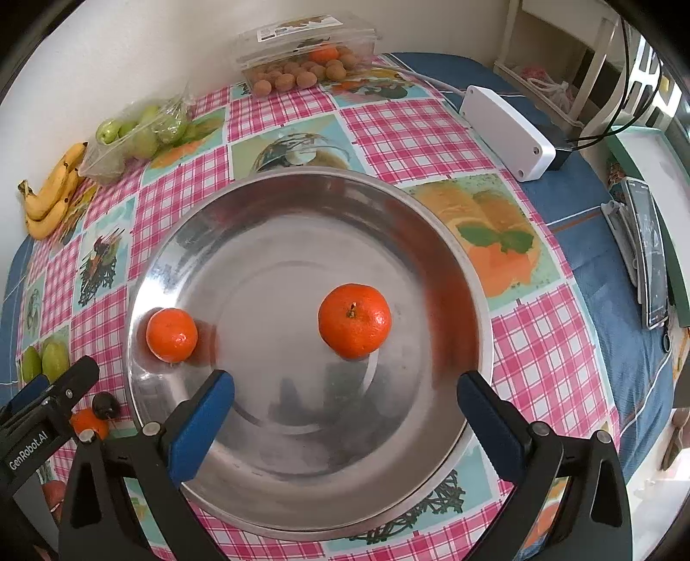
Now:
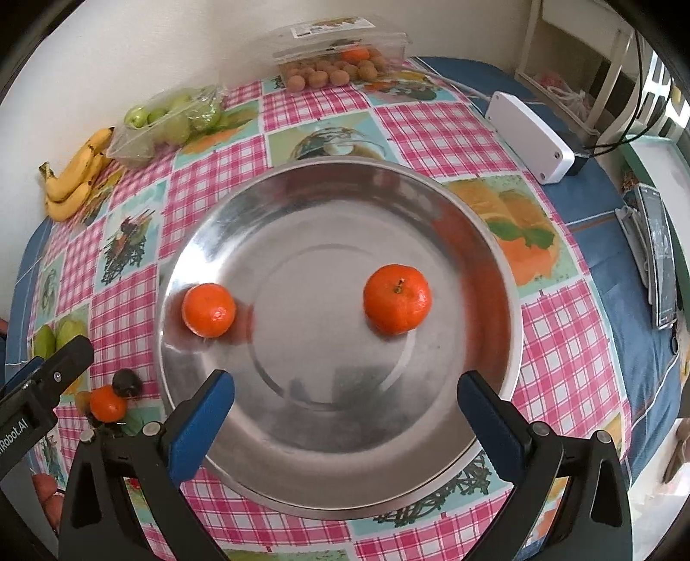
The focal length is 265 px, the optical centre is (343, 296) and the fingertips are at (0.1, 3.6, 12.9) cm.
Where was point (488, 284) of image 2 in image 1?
[454, 296]
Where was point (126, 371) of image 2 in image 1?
[104, 394]
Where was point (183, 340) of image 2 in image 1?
[150, 365]
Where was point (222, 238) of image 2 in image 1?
[182, 260]
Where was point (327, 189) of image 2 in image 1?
[285, 202]
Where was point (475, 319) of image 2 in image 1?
[441, 334]
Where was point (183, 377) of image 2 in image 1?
[152, 402]
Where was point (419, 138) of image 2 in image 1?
[387, 139]
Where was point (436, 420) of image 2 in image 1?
[404, 440]
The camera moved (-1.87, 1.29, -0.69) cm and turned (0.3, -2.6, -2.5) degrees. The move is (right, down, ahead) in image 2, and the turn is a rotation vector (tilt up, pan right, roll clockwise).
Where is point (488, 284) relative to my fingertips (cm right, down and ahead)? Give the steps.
Match in image 1: (454, 296)
Lens distortion: too large to triangulate
Estimated depth ≈ 14.9 cm
Right of the camera ≈ 9.1 cm
Down from the camera ≈ -0.8 cm
Offset = (right, down, depth) - fingertips = (9.1, -0.8, 14.9) - (0.1, 3.6, 12.9) = (9.0, -4.4, 2.0) cm
Between the fingers? no
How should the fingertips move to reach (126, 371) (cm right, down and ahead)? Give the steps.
Match in image 1: (104, 394)
Lens distortion: too large to triangulate
Estimated depth ≈ 15.7 cm
Right of the camera ≈ -17.9 cm
Down from the camera ≈ 6.2 cm
Offset = (right, down, depth) - fingertips = (-17.9, 6.2, 15.7) - (0.1, 3.6, 12.9) = (-18.0, 2.6, 2.8) cm
Between the fingers? no
